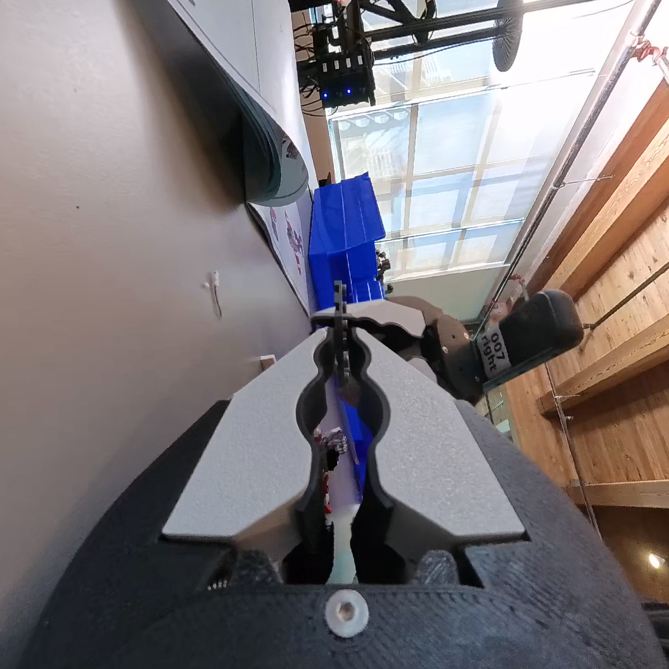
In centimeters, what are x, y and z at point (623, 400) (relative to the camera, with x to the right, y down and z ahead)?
(306.8, 73.5, 366.9)

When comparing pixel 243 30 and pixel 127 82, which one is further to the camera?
pixel 243 30

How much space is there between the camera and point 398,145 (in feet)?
10.788

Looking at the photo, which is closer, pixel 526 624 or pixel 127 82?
pixel 526 624

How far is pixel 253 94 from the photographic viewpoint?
6.88 inches

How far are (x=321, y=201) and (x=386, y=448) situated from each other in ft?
1.989

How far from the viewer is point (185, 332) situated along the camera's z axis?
129 mm

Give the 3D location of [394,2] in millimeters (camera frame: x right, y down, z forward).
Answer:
(254, -1352, 1647)

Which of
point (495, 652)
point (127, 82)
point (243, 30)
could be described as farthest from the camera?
point (243, 30)

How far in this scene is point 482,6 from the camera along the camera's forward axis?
2419mm

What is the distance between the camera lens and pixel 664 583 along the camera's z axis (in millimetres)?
3214

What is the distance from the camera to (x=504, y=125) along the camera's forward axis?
3.179m

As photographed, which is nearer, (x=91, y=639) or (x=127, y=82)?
(x=91, y=639)

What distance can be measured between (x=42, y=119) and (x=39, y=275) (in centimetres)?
3.6

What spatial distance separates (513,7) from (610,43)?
1.915 m

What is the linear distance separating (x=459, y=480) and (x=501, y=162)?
407.3cm

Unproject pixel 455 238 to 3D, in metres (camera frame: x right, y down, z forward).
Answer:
(1.447, -1.096, 4.393)

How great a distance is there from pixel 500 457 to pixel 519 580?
0.027 metres

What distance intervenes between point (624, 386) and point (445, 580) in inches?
185.99

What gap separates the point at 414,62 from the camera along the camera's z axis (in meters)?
2.737

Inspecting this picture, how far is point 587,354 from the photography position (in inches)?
165.84

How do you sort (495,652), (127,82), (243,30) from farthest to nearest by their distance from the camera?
(243,30) → (127,82) → (495,652)

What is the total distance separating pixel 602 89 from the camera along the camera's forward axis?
2648 mm
